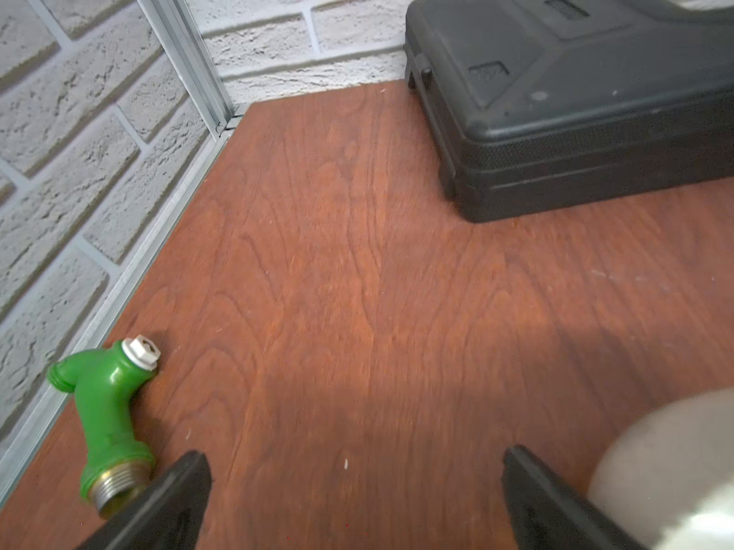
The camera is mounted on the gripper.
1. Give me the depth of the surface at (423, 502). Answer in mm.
125
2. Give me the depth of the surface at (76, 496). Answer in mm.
152
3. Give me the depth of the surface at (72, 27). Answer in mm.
258
